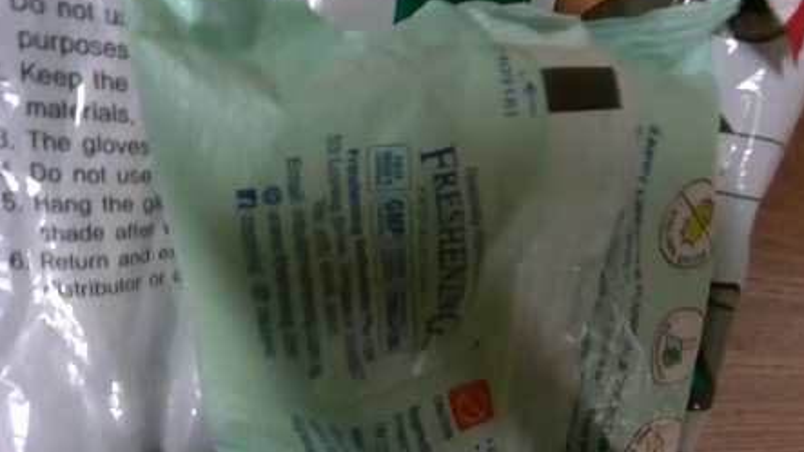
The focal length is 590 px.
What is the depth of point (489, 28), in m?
0.073
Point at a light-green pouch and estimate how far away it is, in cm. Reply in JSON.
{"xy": [423, 171], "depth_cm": 6.4}
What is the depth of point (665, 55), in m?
0.079
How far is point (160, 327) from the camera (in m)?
0.080
